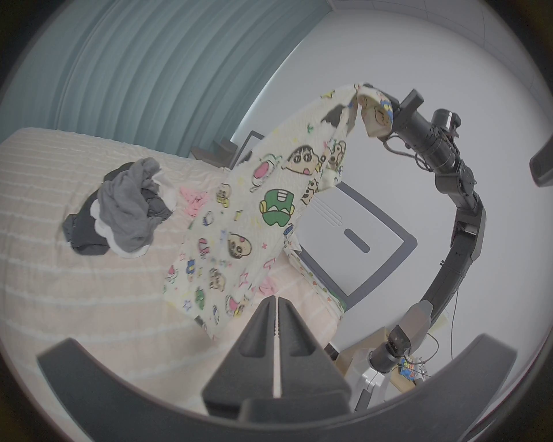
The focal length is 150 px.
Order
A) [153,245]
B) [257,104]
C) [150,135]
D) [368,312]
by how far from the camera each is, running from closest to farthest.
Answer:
[153,245] < [368,312] < [150,135] < [257,104]

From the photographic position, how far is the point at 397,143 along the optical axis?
22.20 inches

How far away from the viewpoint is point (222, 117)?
1.310 m

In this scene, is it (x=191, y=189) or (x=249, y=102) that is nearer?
(x=191, y=189)

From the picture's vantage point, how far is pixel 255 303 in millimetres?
415

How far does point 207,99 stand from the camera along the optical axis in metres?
1.073

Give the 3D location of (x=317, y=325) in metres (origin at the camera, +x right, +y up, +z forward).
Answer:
(0.148, -0.372, 0.449)

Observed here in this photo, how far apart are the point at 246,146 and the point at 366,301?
57.52 inches

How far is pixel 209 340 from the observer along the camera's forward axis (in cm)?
25.7

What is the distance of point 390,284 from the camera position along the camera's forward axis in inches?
21.68

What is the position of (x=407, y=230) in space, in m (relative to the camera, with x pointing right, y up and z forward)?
(0.582, -0.046, 0.522)

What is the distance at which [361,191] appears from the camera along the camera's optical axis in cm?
67.4

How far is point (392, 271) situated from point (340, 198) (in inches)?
17.23

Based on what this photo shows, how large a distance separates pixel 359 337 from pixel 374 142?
1.094 m

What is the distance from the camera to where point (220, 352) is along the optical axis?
0.808 feet

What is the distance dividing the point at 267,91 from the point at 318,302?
1779mm

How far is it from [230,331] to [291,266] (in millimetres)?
386

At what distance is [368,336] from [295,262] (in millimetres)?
628

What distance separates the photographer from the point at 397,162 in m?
0.565

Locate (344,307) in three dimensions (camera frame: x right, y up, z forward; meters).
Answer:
(0.332, -0.424, 0.622)

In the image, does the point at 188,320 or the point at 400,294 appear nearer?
the point at 188,320

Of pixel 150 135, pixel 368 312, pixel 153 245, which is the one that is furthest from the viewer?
pixel 150 135

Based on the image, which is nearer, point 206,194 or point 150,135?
point 206,194
